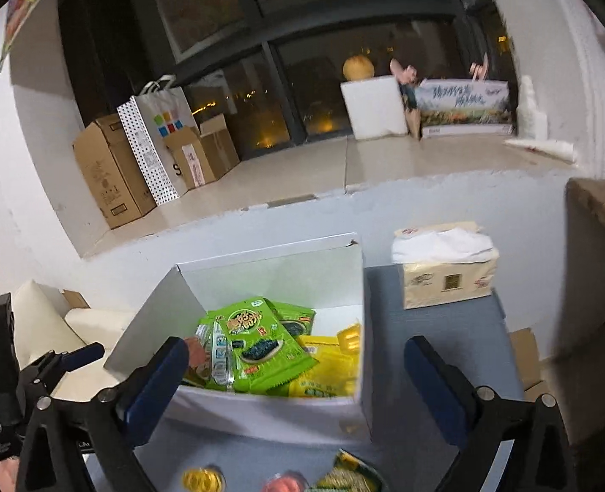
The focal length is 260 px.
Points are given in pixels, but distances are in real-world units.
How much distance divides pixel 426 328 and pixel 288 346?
17.5 centimetres

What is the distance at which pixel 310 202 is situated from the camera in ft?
1.44

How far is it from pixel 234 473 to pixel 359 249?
0.29 meters

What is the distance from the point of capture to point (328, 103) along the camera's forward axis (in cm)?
82.7

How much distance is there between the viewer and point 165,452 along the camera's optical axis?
0.22 m

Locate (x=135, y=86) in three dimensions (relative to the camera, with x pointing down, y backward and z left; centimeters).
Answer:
(-77.7, -87.6, 77.6)

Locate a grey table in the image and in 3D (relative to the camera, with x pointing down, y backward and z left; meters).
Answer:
(434, 331), at (0.104, -0.285, -0.167)

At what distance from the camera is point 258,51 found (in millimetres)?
740

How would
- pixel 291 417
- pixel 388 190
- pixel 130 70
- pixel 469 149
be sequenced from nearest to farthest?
pixel 291 417 → pixel 388 190 → pixel 469 149 → pixel 130 70

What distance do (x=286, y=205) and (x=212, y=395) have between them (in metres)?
0.34

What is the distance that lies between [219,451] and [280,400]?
167mm

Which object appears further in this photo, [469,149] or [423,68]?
[423,68]

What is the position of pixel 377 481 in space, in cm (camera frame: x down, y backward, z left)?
(20.2, -15.0, -6.9)

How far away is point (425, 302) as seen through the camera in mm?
314

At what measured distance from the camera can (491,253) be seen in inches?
10.13

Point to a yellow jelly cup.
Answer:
[202, 482]

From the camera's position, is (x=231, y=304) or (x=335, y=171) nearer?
(x=231, y=304)

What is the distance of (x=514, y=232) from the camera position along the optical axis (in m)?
0.38

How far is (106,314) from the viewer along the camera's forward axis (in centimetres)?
78.1
